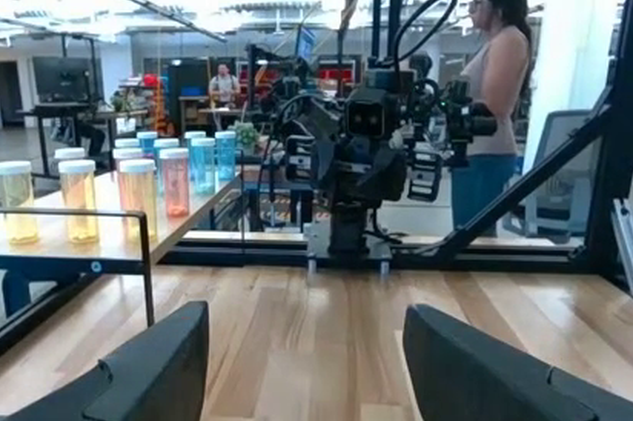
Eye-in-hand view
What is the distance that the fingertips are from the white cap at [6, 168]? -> Around 13.4 inches.
